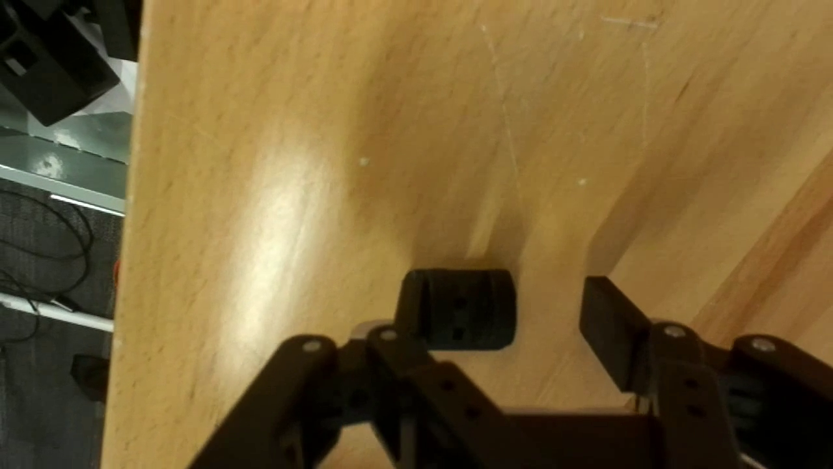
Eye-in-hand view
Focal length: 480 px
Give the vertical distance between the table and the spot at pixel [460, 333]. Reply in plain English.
Its height is 1.7 cm.
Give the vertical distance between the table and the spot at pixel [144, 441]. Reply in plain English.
It's 0.0 cm up.
